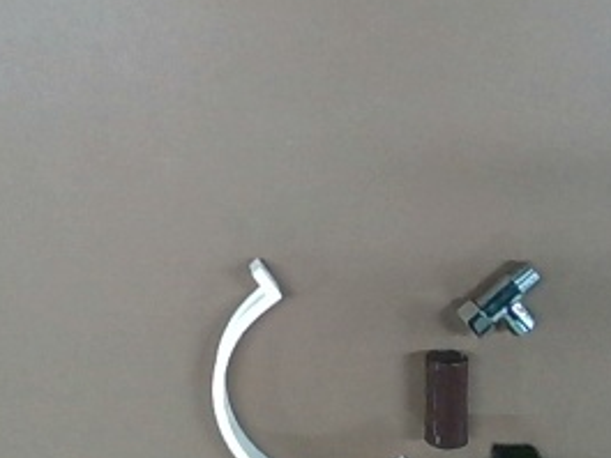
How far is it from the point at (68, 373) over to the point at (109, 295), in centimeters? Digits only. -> 6.3
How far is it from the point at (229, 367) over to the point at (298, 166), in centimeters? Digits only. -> 14.7
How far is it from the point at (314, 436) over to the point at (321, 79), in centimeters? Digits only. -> 24.9
